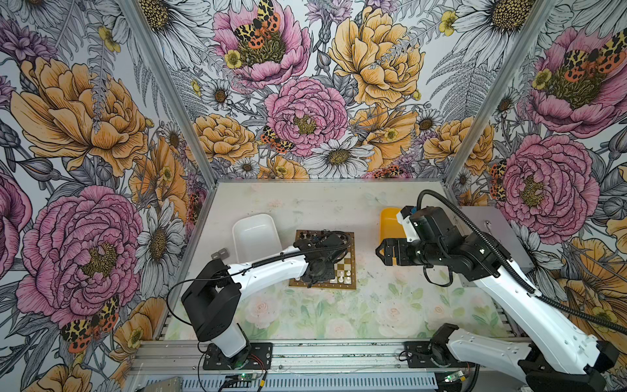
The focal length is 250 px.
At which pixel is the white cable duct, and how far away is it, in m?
(411, 383), 0.713 m
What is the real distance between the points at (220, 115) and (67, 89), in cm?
50.0
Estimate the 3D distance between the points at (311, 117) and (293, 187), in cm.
36.0
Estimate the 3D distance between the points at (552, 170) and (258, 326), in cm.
102.0
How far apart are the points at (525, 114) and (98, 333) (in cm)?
140.7
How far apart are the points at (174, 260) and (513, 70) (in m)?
1.416
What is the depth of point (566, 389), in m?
0.391
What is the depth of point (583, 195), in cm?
64.7
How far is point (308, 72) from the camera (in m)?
0.893
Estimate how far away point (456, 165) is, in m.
1.202
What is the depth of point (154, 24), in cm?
78.2
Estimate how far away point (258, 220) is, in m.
1.015
